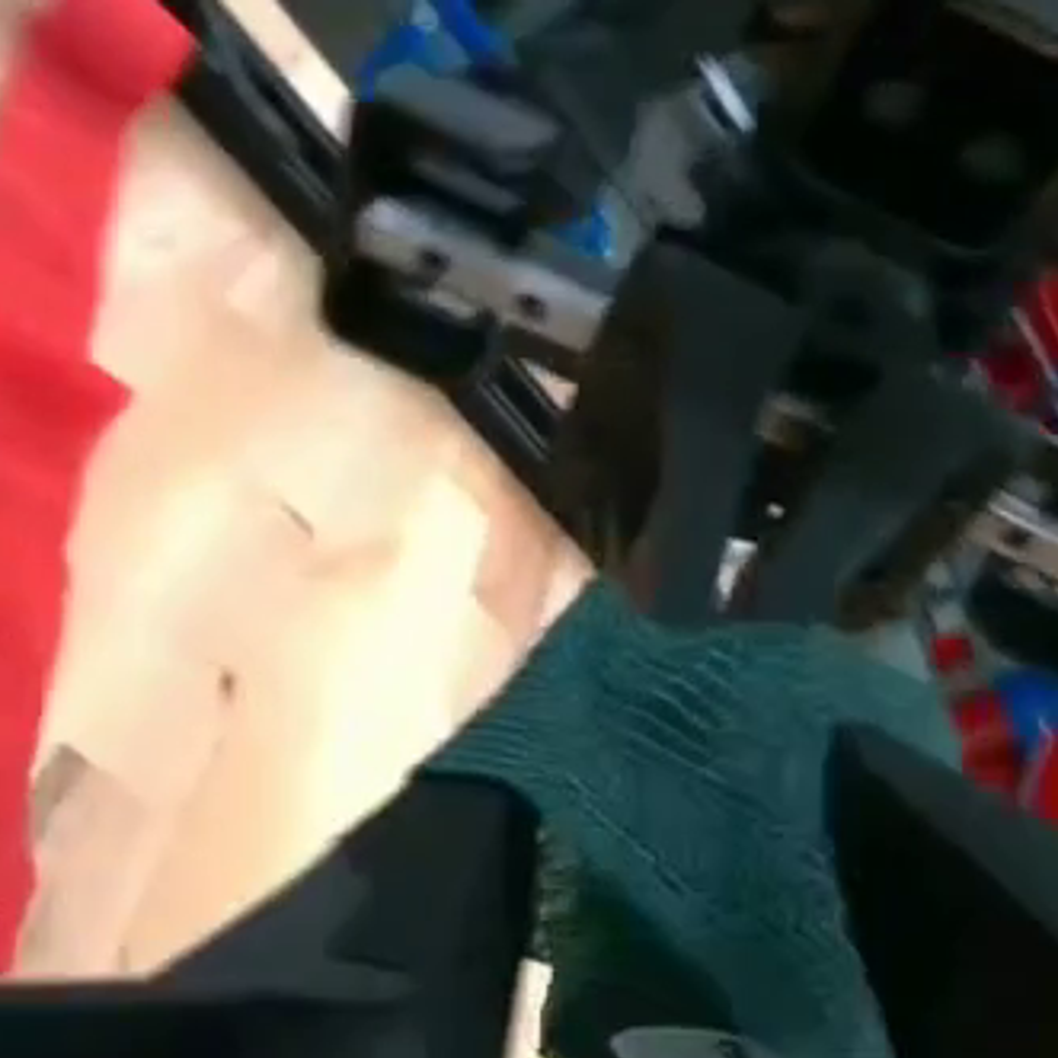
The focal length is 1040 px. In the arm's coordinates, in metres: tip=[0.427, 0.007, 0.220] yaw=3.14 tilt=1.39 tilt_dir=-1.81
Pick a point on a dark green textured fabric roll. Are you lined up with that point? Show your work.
Dark green textured fabric roll: pixel (653, 730)
Where the gripper would land if it went straight down: left of the picture
Offset right in the picture ≈ -0.010 m (measured in the arm's xy plane; from this camera angle, the point appears right of the landing spot)
Offset up in the picture ≈ -0.006 m
Picture right, in the arm's axes = (cos(yaw), sin(yaw)) = (cos(3.14), sin(3.14)) = (-1.000, 0.002)
Picture up, in the arm's axes = (-sin(yaw), cos(yaw)) = (-0.002, -1.000)
Move = offset right * picture right + offset up * picture up = -0.010 * (-1.000, 0.002) + (-0.006) * (-0.002, -1.000) = (0.010, 0.006) m
Target = tip + move = (0.427, 0.007) + (0.010, 0.006) = (0.437, 0.013) m
Length of the move = sqrt(0.010^2 + 0.006^2) = 0.012 m
Lined up (within 0.02 m)? 0.012 < 0.02, so yes
